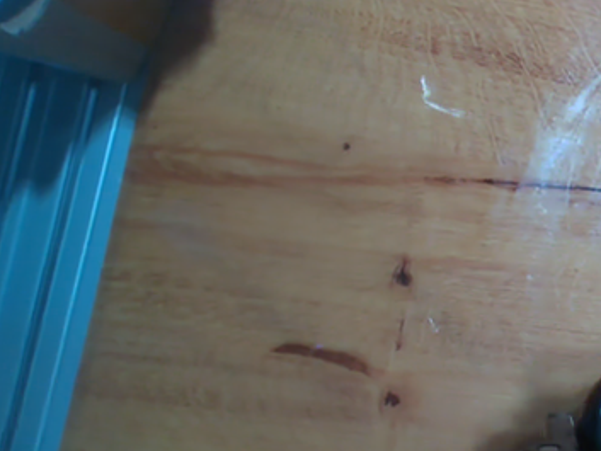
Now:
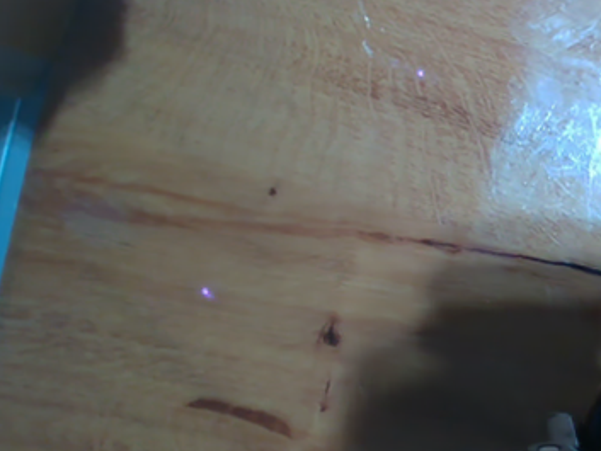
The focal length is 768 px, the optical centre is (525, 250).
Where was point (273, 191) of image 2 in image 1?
[347, 146]
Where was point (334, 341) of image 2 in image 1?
[406, 281]
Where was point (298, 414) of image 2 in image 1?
[376, 353]
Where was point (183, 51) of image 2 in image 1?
[264, 29]
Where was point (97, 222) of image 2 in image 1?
[192, 186]
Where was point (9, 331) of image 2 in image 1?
[114, 292]
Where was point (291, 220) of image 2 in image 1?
[364, 171]
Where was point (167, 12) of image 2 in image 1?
out of view
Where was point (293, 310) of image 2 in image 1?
[368, 255]
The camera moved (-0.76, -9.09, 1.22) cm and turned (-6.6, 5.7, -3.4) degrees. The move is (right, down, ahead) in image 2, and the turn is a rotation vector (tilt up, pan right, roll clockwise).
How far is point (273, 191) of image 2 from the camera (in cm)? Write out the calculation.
In image 1: (347, 146)
Lens distortion: small
Corrected for the turn = (347, 146) rotated by (6.6, -5.7, 3.4) degrees = (269, 36)
Shift in y = 36 − 191 = -155 px
Pixels from centre = 36 − 250 = -214 px
Depth = (focal length × move down − pixels from centre × move ahead) / shift = (768 × (-9.09) − (-214) × 1.22) / (-155) = (-6981.12 − (-261.08)) / (-155) = -6720.04 / (-155) = 43.4 cm
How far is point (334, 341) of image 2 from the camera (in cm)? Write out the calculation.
In image 1: (406, 281)
Lens distortion: small
Corrected for the turn = (406, 281) rotated by (6.6, -5.7, 3.4) degrees = (327, 183)
Shift in y = 183 − 341 = -158 px
Pixels from centre = 183 − 250 = -67 px
Depth = (focal length × move down − pixels from centre × move ahead) / shift = (768 × (-9.09) − (-67) × 1.22) / (-158) = (-6981.12 − (-81.74)) / (-158) = -6899.38 / (-158) = 43.7 cm
